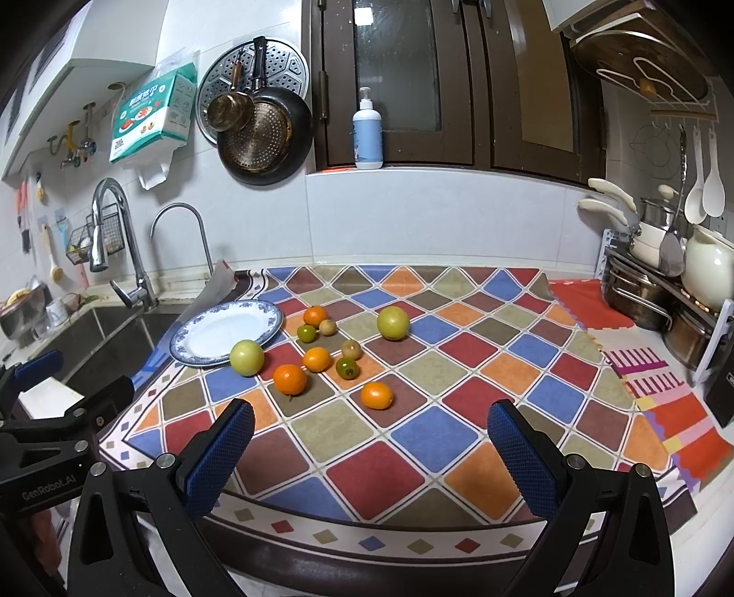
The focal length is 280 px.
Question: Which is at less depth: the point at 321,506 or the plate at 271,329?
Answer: The point at 321,506

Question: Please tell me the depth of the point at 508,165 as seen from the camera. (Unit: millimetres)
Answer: 546 mm

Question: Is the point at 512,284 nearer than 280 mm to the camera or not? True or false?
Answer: False

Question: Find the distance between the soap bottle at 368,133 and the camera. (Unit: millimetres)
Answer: 496 mm

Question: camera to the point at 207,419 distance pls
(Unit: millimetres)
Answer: 290 mm

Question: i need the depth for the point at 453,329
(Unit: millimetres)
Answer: 451 mm

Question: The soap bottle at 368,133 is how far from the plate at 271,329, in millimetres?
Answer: 428 mm

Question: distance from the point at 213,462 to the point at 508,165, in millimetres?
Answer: 727 mm

